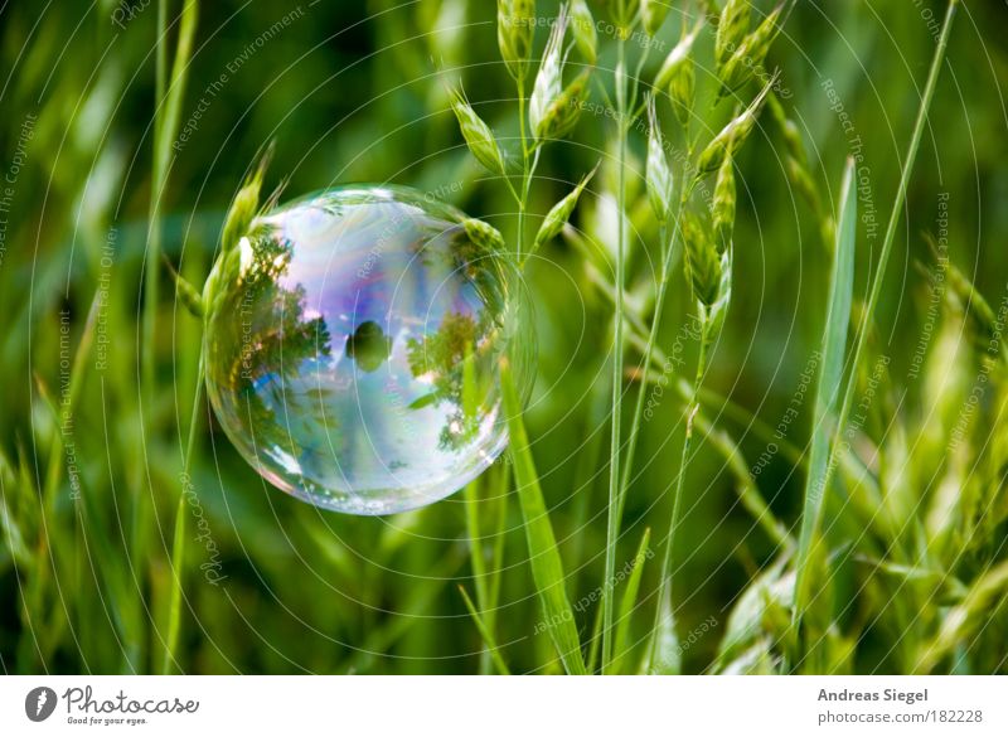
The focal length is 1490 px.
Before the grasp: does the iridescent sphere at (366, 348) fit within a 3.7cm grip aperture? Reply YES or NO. NO
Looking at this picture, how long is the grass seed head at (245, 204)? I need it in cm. Best guess, 2.0cm.
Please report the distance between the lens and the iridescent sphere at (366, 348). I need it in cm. The camera is 25.3cm from the iridescent sphere at (366, 348).
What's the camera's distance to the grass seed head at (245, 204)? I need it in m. It's 0.252m away.
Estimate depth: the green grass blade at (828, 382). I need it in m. It's 0.256m away.
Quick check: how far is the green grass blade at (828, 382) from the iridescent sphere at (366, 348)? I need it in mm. Somewhere around 79mm.
